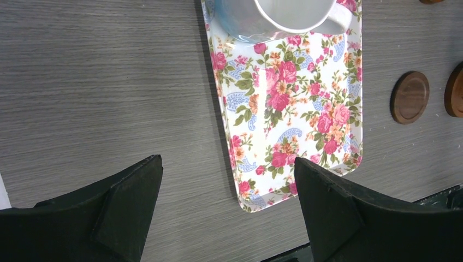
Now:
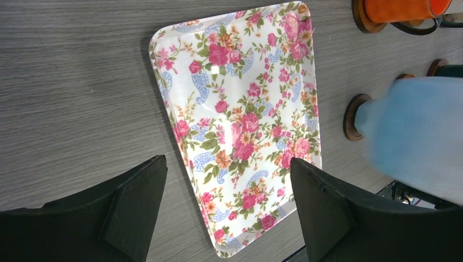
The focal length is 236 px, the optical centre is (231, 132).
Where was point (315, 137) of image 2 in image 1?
[357, 105]
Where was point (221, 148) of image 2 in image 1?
[256, 92]
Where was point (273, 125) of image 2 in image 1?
[312, 81]
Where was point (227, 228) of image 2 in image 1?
[253, 182]
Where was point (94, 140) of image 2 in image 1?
[138, 53]
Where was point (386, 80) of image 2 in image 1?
[447, 62]
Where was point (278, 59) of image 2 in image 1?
hidden
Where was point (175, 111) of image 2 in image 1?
[215, 42]
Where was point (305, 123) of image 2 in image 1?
[346, 88]
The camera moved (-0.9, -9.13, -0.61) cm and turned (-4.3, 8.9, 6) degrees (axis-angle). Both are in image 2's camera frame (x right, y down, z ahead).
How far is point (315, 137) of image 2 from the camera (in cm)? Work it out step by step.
Match in image 1: (357, 105)
Lens distortion: small
Corrected for the turn = (357, 105) rotated by (4.3, -8.9, -6) degrees = (310, 79)
Shift in y = 79 - 137 = -58 px
Pixels from centre = 79 - 132 = -53 px
Depth = (focal length · move down - pixels from centre · move ahead) / shift = (236 · (-9.13) - (-53) · (-0.61)) / (-58) = (-2154.68 - 32.33) / (-58) = -2187.01 / (-58) = 37.7 cm
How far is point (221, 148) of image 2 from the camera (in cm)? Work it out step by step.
Match in image 1: (256, 92)
Lens distortion: small
Corrected for the turn = (256, 92) rotated by (4.3, -8.9, -6) degrees = (214, 73)
Shift in y = 73 - 148 = -75 px
Pixels from centre = 73 - 132 = -59 px
Depth = (focal length · move down - pixels from centre · move ahead) / shift = (236 · (-9.13) - (-59) · (-0.61)) / (-75) = (-2154.68 - 35.99) / (-75) = -2190.67 / (-75) = 29.2 cm
